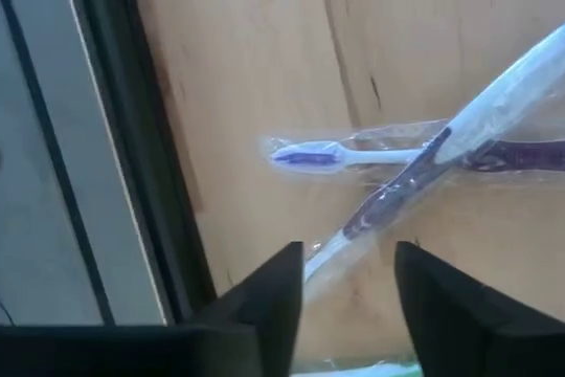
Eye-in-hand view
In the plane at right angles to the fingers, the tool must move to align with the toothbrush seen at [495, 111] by 0.047 meters right and 0.042 meters up.
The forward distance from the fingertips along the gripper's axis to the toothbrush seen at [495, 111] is 0.019 meters.
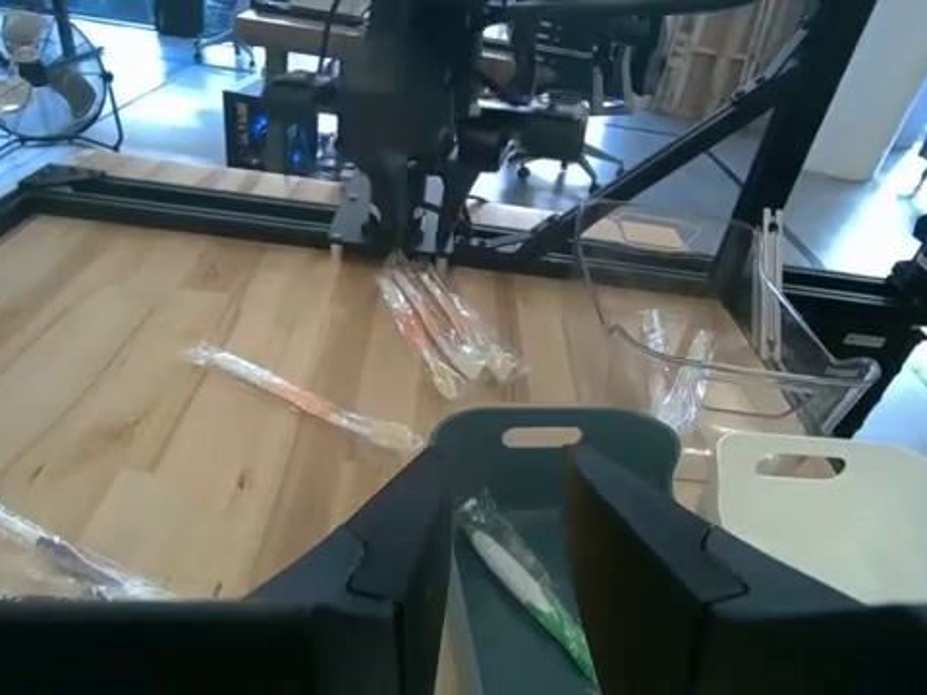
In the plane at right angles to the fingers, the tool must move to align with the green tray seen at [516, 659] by 0.019 meters right and 0.195 meters down.
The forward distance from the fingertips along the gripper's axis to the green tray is 0.144 meters.
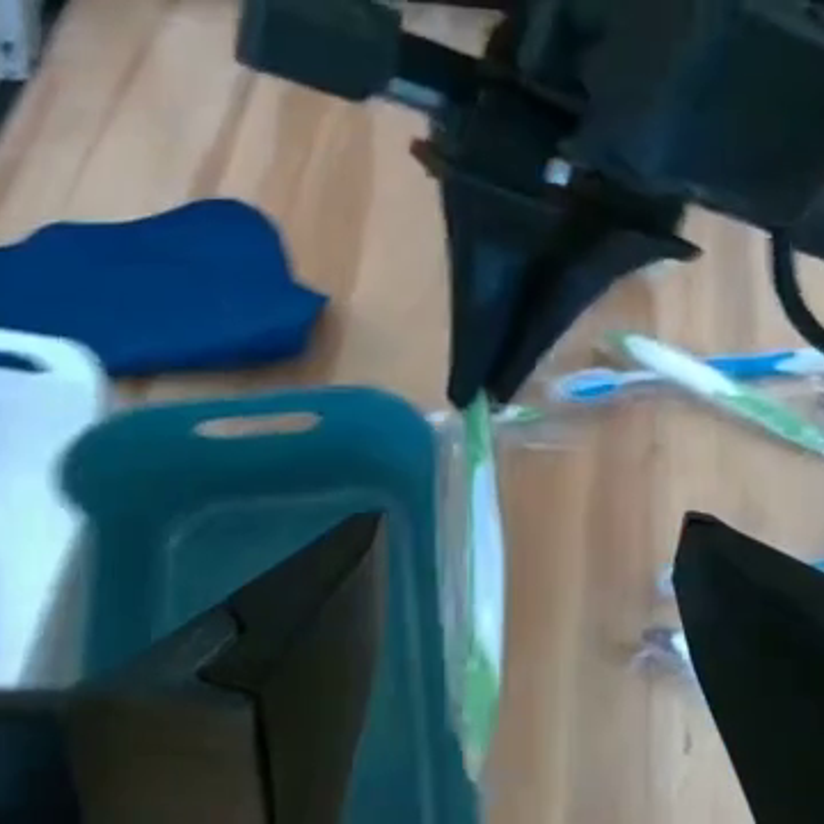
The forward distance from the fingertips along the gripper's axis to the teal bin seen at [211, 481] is 0.209 meters.
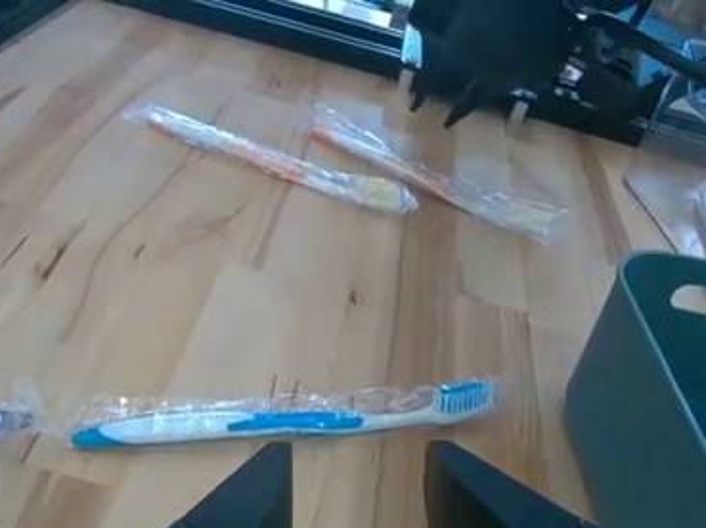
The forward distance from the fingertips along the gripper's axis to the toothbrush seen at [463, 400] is 0.165 meters.
